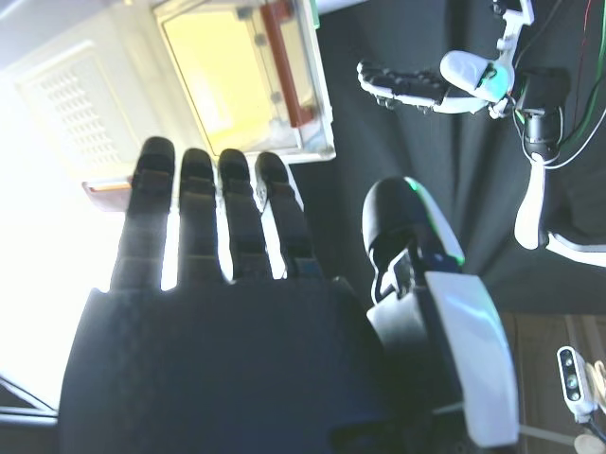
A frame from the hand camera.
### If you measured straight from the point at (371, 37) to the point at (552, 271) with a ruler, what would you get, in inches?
33.6

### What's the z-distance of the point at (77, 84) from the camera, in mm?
184

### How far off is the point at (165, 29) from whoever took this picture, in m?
0.173

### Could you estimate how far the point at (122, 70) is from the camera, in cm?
17.5

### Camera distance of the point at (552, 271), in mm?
885

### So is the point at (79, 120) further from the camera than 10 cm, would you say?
yes

